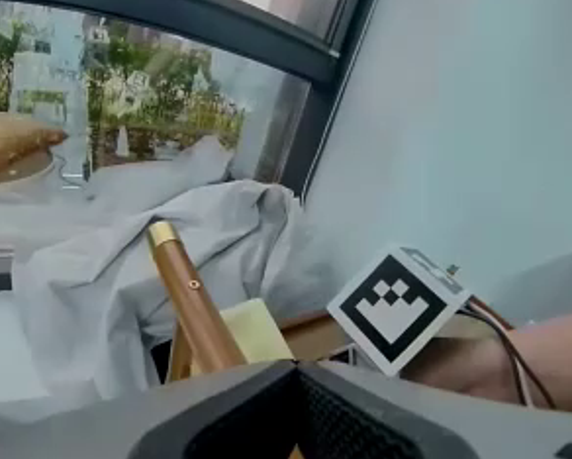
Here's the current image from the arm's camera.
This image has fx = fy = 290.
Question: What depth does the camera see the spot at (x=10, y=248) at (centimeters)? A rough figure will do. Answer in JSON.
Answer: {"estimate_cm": 58}

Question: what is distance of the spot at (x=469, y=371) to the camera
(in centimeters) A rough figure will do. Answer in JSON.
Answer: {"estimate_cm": 17}

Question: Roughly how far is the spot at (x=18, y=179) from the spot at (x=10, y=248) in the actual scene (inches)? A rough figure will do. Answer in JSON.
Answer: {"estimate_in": 18}

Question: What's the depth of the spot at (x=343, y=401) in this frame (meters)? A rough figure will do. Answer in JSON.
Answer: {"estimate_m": 0.08}

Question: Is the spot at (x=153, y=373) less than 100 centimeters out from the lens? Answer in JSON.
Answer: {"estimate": true}

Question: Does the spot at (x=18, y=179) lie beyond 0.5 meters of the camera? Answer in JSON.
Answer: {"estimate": true}

